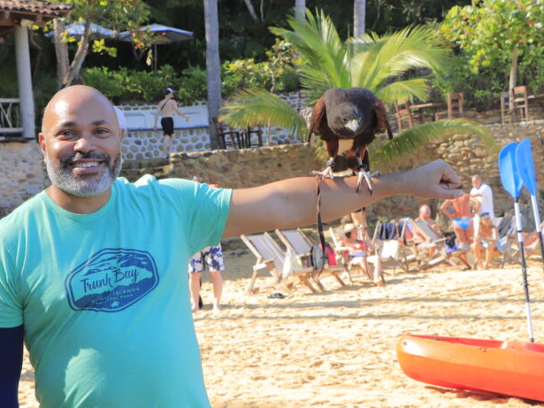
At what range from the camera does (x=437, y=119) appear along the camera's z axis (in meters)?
16.0

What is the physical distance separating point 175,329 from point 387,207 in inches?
589

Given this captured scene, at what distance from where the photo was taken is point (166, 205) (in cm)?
212

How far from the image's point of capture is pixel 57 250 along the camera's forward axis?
193 cm

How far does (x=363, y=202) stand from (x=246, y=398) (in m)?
3.94

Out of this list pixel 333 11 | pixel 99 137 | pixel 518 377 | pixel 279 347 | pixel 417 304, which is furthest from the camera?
pixel 333 11

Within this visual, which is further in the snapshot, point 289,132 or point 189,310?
point 289,132

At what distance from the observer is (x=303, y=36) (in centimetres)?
1356

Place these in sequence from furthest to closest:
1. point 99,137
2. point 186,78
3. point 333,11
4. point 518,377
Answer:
point 333,11 → point 186,78 → point 518,377 → point 99,137

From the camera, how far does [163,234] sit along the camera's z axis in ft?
6.76

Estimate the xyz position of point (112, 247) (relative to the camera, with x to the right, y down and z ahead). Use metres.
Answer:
(-0.38, 0.10, 1.97)

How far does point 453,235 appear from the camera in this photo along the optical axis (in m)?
13.4

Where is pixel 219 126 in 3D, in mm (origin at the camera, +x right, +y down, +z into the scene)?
(-1075, -1601, 17078)

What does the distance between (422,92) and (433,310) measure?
5169 mm

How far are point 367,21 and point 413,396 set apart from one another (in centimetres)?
2104

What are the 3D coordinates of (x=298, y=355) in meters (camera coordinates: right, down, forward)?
(0.23, 1.32, 7.32)

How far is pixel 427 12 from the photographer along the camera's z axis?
1038 inches

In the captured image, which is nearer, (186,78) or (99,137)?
(99,137)

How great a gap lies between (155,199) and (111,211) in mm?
136

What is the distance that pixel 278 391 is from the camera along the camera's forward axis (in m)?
6.09

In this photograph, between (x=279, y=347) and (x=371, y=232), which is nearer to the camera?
(x=279, y=347)

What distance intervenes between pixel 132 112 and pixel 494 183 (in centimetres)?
746

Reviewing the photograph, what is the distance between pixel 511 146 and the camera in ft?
21.1
